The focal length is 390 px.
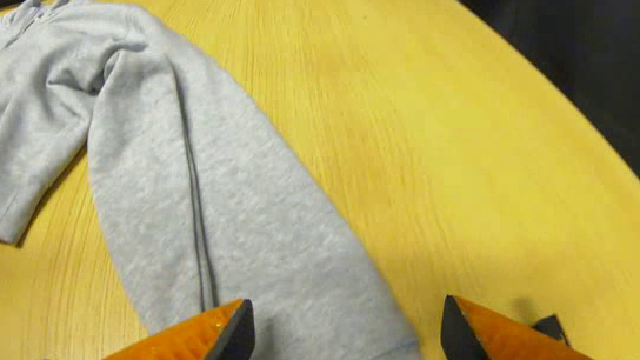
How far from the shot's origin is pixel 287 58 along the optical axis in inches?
14.56

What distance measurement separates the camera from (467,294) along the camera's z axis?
7.70 inches

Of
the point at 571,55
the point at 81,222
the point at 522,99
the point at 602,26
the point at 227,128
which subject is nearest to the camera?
the point at 81,222

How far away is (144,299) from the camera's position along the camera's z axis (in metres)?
0.185

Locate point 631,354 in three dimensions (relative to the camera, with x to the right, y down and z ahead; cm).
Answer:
(19.3, 13.6, 15.5)

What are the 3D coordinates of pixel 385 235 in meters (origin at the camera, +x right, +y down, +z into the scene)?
(0.039, 0.039, 0.225)

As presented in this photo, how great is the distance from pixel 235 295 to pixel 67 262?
11.7cm

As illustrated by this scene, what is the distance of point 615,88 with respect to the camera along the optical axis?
56.5 cm

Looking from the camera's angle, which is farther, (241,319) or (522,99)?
(522,99)

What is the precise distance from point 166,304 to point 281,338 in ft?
0.215

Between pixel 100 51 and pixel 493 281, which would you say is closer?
pixel 493 281

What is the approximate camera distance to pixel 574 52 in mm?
625

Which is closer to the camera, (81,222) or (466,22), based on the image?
(81,222)

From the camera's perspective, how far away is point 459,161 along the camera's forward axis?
27.2 centimetres

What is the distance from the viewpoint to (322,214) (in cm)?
22.4

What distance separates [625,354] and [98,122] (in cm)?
41.4

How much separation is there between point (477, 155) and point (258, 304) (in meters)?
0.204

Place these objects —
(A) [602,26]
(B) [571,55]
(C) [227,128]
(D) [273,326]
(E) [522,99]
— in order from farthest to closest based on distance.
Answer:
(B) [571,55] > (A) [602,26] > (E) [522,99] > (C) [227,128] > (D) [273,326]

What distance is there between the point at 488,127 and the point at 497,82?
96 mm

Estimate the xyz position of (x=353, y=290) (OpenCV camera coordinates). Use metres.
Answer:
(0.017, 0.066, 0.190)

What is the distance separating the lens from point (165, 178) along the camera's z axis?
238mm

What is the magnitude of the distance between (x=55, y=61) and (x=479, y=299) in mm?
443

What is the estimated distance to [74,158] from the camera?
25.7cm
